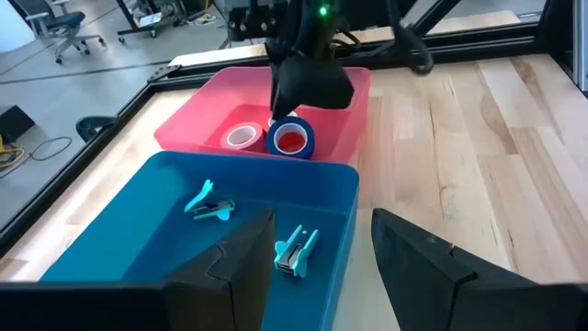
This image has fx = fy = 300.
Point the gripper at the teal staple remover seen at 292,249: going by the camera picture, up or down?
down
How far should the hand move laterally to line up with the pink roll seen at 235,139? A rough figure will do.
10 centimetres to the left
With respect to the gripper, is the blue tape roll seen at 292,124 located on the left or on the right?
left
What depth would a depth sensor at the camera report for the pink roll seen at 235,139? A rough figure will do.
44 centimetres
remaining end effector advance to the blue tape roll seen at 292,124? A rough figure will do.
27 centimetres
